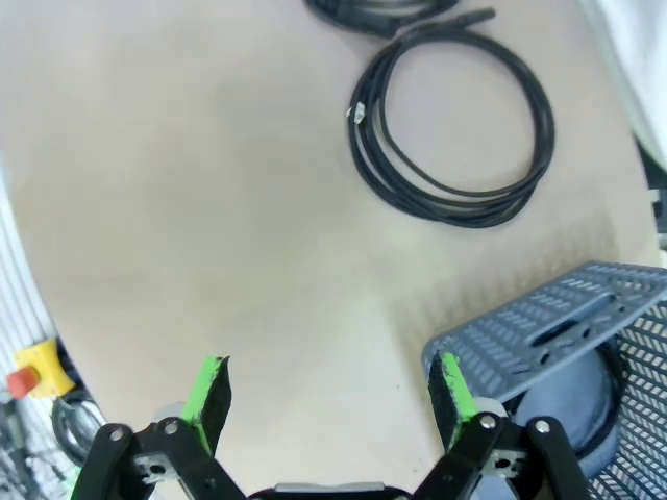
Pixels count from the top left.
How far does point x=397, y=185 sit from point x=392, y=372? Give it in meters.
approx. 0.152 m
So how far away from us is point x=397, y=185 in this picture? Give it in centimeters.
approx. 27.5 cm
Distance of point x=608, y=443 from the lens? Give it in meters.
approx. 0.328 m
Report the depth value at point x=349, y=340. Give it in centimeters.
approx. 29.9 cm
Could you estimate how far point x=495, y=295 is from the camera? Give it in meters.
approx. 0.298 m
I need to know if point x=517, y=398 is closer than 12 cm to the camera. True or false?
false
